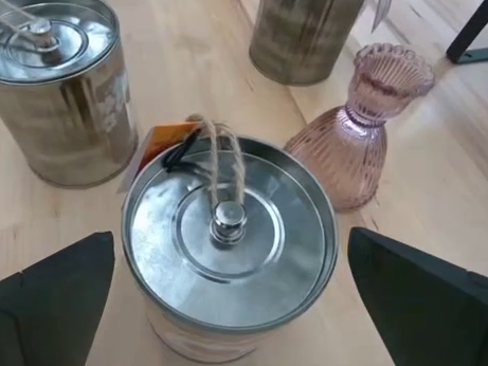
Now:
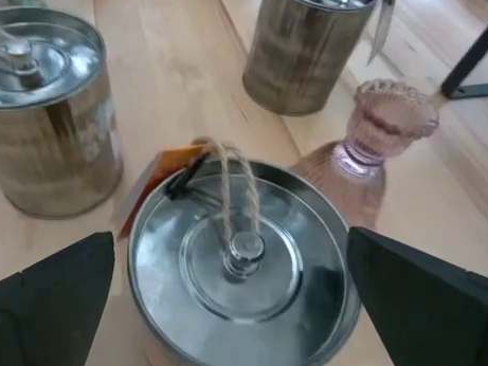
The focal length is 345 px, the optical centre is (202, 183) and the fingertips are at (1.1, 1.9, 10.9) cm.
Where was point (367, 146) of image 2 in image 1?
[367, 108]
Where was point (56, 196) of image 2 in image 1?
[78, 166]
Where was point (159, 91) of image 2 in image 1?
[168, 65]
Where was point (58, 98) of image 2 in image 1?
[78, 73]
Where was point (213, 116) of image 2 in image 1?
[220, 87]
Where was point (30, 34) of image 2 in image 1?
[49, 14]
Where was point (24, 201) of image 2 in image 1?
[49, 171]
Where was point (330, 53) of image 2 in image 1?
[334, 21]
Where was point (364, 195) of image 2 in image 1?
[366, 155]
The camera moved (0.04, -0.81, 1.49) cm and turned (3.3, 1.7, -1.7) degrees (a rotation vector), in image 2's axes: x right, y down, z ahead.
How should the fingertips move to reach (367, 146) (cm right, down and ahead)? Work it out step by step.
Match in image 1: (367, 108)
Lens distortion: small
Without the rotation = (367, 108) rotated by (-3.3, -1.7, 1.7) degrees = (355, 134)
Disparity in x = 355 − 367 = -12 px
Pixels from centre = 355 − 202 = 153 px
Depth = (focal length × move right − pixels from centre × move ahead) / disparity = (345 × 0.04 − 153 × 1.49) / (-12) = (13.8 − 227.97) / (-12) = -214.17 / (-12) = 17.8 cm
Right of the camera = (x − centre x) × depth / focal length = (367 − 202) × 17.8 / 345 = 8.5 cm
Down from the camera = (y − centre y) × depth / focal length = (146 − 183) × 17.8 / 345 = -1.9 cm
From the fingertips = (right, down, depth) − fingertips = (8.5, -1.9, 17.8) − (1.1, 1.9, 10.9) = (7.4, -3.8, 6.9) cm
Is that point where the fingertips would close? no
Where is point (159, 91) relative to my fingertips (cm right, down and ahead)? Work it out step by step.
Match in image 1: (168, 65)
Lens distortion: small
Without the rotation = (168, 65) rotated by (-3.3, -1.7, 1.7) degrees = (162, 85)
Disparity in y = 85 − 91 = -6 px, too small to triangulate
Depth by eye ≈ 28.3 cm
Right of the camera = (x − centre x) × depth / focal length = (159 − 202) × 28.3 / 345 = -3.5 cm
Down from the camera = (y − centre y) × depth / focal length = (91 − 183) × 28.3 / 345 = -7.5 cm
From the fingertips = (right, down, depth) − fingertips = (-3.5, -7.5, 28.3) − (1.1, 1.9, 10.9) = (-4.6, -9.4, 17.4) cm
Is that point where the fingertips would close? no
